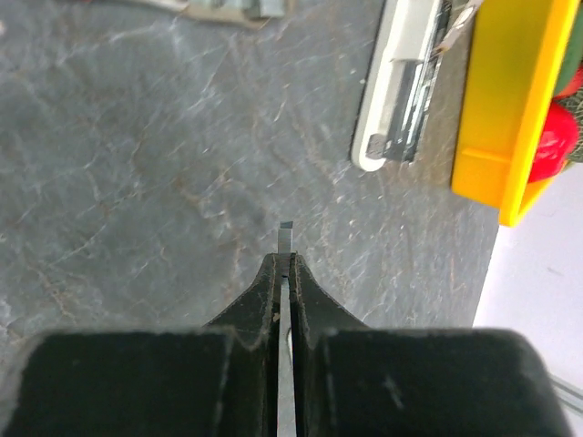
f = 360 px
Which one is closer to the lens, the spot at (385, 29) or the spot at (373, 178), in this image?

The spot at (385, 29)

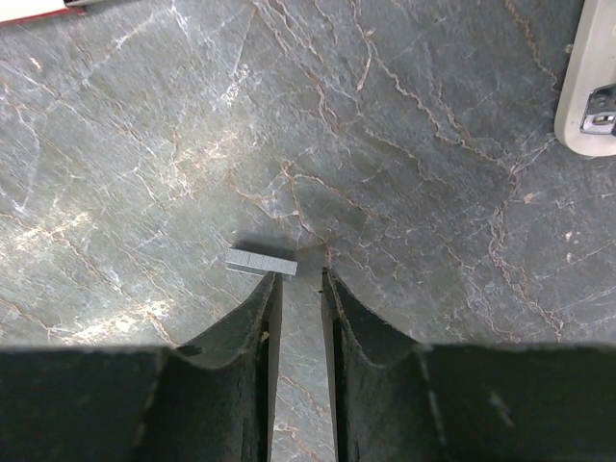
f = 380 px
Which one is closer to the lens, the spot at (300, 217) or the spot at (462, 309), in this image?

The spot at (300, 217)

